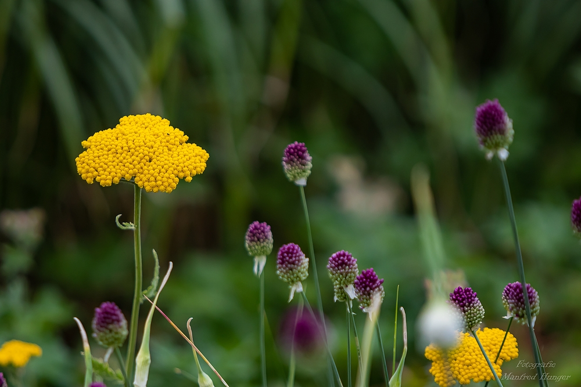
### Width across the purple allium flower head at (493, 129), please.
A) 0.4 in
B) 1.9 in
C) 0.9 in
C

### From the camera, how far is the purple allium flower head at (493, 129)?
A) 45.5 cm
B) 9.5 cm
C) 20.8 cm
A

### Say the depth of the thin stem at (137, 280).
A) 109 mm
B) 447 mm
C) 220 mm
B

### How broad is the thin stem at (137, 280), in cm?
0.4 cm

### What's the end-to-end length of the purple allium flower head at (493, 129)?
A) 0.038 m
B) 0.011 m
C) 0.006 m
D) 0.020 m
A

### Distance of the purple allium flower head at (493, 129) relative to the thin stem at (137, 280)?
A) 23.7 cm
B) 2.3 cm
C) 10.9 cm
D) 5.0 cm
A

